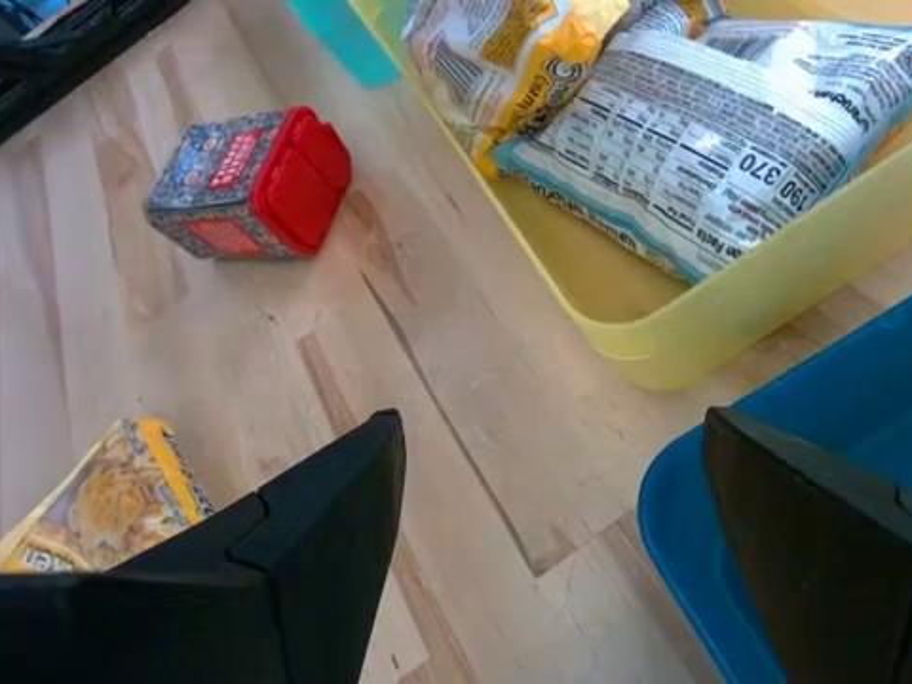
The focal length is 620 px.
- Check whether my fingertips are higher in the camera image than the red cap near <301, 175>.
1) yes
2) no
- 2)
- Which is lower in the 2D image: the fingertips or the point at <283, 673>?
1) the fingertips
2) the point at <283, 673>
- 2)
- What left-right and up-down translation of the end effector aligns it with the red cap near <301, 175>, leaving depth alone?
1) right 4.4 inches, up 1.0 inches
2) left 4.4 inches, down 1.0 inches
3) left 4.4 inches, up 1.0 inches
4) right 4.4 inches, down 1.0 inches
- 3)
